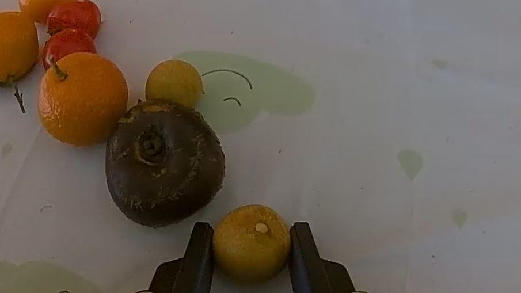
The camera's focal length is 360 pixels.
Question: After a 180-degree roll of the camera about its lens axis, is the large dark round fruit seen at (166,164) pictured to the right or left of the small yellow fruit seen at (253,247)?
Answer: Right.

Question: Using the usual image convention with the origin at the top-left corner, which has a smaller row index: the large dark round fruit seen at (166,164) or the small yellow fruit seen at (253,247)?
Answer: The large dark round fruit.

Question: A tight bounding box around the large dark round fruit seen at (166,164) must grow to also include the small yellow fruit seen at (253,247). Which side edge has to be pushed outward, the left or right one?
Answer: Right.

